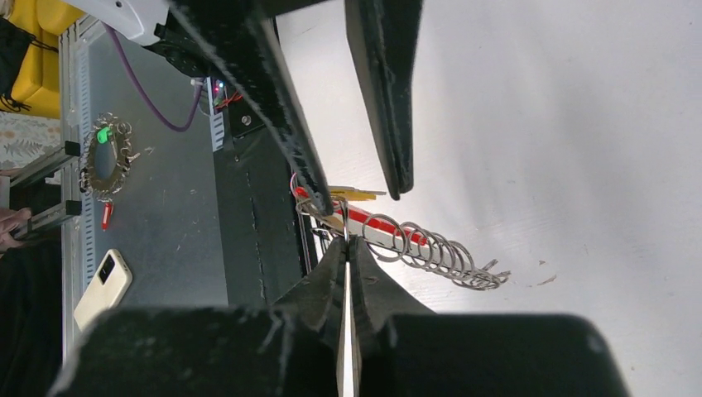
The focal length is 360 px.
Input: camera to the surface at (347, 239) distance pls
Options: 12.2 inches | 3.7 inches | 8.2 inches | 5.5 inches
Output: 5.5 inches
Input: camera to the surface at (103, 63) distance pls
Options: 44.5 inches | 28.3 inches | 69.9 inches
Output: 28.3 inches
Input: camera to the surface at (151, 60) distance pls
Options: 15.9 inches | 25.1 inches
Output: 25.1 inches
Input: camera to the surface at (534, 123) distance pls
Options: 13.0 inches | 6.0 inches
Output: 13.0 inches
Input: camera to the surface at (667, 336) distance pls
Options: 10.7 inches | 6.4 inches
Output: 10.7 inches
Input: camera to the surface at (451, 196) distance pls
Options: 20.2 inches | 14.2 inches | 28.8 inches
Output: 14.2 inches
